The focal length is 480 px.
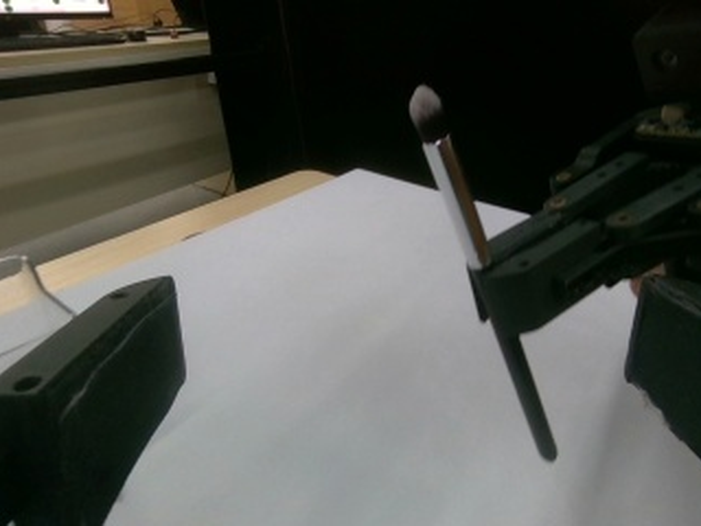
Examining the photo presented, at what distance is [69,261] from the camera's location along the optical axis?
1.594ft

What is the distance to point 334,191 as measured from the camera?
0.60 m

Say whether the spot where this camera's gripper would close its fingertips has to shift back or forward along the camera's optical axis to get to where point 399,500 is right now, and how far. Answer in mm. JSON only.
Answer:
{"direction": "forward", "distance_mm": 124}

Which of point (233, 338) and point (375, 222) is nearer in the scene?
point (233, 338)

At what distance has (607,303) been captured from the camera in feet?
1.26

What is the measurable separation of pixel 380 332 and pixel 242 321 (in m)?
0.11

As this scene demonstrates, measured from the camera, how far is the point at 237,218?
52.8 cm

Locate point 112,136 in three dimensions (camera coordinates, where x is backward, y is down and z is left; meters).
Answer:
(-1.507, -0.399, 0.753)

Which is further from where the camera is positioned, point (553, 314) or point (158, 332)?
point (553, 314)

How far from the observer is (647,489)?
24.3 cm

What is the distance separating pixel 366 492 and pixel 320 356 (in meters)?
0.11

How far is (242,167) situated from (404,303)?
1186 mm

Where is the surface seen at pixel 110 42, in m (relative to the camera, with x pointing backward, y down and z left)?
(-1.464, -0.679, 0.740)

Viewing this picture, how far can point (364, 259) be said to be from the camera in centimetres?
44.9

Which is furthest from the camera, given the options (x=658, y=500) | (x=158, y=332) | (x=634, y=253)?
(x=658, y=500)

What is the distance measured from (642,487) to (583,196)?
0.570 ft

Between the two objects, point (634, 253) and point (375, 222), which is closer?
point (634, 253)

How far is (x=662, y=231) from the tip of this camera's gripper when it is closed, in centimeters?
9.0

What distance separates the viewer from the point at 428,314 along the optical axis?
1.232 feet

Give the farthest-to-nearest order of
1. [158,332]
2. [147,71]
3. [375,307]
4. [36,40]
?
[36,40]
[147,71]
[375,307]
[158,332]

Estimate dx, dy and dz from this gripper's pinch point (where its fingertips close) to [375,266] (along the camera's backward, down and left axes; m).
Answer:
(-0.327, -0.004, -0.012)

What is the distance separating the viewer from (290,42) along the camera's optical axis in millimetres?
1378

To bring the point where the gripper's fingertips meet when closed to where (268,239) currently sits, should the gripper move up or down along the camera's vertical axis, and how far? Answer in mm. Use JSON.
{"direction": "up", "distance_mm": 31}

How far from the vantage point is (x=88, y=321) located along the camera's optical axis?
2.83 inches

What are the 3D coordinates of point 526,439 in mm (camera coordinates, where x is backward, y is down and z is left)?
(-271, 101, -101)

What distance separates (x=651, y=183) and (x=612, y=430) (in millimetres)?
167

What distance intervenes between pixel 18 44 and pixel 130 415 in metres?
1.68
